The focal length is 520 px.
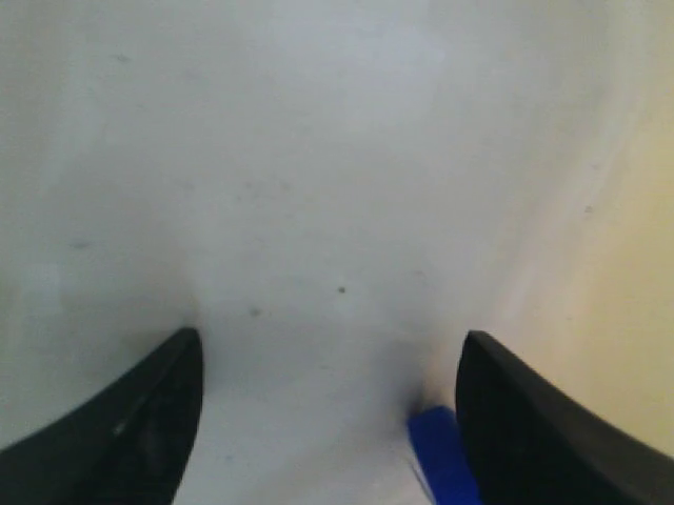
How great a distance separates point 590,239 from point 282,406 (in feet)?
0.280

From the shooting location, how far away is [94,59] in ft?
0.293

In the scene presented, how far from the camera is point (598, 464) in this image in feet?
0.225

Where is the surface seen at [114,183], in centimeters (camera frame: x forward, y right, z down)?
(9.8, -4.2, -0.9)

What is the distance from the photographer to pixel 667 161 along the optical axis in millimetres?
122

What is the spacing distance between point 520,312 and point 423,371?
2.9 centimetres

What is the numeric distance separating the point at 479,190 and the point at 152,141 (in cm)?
7.0

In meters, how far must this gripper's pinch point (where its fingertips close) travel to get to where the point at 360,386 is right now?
0.015

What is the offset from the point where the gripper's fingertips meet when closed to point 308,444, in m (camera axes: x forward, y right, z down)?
(0.014, -0.007, 0.023)

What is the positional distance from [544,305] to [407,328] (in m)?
0.036

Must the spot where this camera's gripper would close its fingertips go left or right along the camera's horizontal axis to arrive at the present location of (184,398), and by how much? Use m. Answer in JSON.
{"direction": "left", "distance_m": 0.029}

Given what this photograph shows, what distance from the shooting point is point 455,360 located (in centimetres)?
13.4

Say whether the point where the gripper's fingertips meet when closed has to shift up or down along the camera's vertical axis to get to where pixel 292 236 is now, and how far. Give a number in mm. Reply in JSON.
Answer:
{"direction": "up", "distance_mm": 31}

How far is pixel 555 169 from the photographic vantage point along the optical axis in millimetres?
119

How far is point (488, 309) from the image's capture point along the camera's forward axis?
0.130m

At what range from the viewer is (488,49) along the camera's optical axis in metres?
0.105

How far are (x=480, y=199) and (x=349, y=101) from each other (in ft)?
0.127

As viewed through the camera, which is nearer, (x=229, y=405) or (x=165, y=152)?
(x=165, y=152)

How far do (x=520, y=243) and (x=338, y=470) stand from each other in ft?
0.252

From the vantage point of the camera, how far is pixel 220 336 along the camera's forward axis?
0.117 meters

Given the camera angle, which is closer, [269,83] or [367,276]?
[269,83]

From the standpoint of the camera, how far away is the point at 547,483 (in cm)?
7.6

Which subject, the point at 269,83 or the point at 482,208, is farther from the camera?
the point at 482,208

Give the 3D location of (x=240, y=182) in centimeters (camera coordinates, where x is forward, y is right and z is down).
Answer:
(10.4, -1.9, -1.0)

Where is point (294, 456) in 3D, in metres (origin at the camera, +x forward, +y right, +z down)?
(0.135, -0.011, 0.058)
